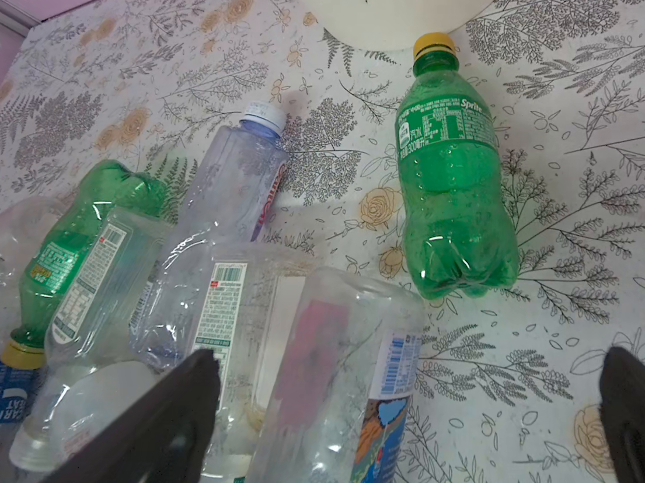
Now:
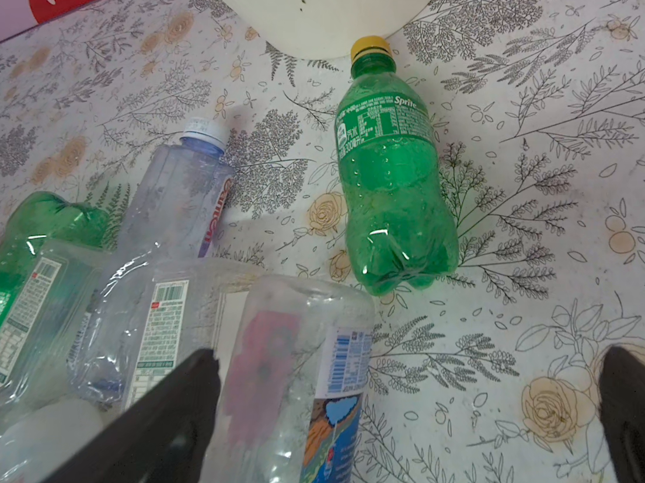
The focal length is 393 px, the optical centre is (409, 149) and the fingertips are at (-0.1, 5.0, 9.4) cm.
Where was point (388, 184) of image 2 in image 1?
[451, 190]
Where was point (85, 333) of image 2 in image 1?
[147, 302]
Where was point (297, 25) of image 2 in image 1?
[361, 16]
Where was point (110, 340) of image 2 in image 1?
[169, 310]
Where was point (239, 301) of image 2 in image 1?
[293, 289]
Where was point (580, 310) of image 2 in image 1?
[644, 340]
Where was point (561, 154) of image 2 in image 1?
[632, 173]
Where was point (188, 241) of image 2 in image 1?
[242, 221]
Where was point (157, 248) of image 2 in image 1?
[215, 227]
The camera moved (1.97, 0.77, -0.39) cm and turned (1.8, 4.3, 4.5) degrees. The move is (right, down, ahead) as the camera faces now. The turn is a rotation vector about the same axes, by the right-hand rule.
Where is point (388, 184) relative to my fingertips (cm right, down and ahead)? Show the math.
Match in image 1: (451, 190)
Lens distortion: small
Without the rotation = (451, 190) rotated by (-1.8, -4.3, -4.5) degrees = (425, 200)
Disparity in x = 425 - 388 = 37 px
Pixels from centre = 425 - 409 = 16 px
Depth = (focal length · move right - pixels from centre · move ahead) / disparity = (393 · 1.97 - 16 · (-0.39)) / 37 = (774.21 - (-6.24)) / 37 = 780.45 / 37 = 21.1 cm
Right of the camera = (x - centre x) · depth / focal length = (388 - 409) · 21.1 / 393 = -1.1 cm
Down from the camera = (y - centre y) · depth / focal length = (184 - 149) · 21.1 / 393 = 1.9 cm
Offset = (right, down, depth) - fingertips = (-1.1, 1.9, 21.1) - (-0.1, 5.0, 9.4) = (-1.0, -3.1, 11.7) cm
Would the fingertips close on that exact spot? no
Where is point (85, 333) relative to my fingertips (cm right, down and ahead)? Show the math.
Match in image 1: (147, 302)
Lens distortion: small
Without the rotation = (147, 302) rotated by (-1.8, -4.3, -4.5) degrees = (112, 348)
Disparity in x = 112 - 85 = 27 px
Pixels from centre = 112 - 409 = -297 px
Depth = (focal length · move right - pixels from centre · move ahead) / disparity = (393 · 1.97 - (-297) · (-0.39)) / 27 = (774.21 - 115.83) / 27 = 658.38 / 27 = 24.4 cm
Right of the camera ≈ -20.2 cm
Down from the camera ≈ 10.8 cm
Offset = (right, down, depth) - fingertips = (-20.2, 10.8, 24.4) - (-0.1, 5.0, 9.4) = (-20.1, 5.8, 15.0) cm
Would the fingertips close on that exact spot? no
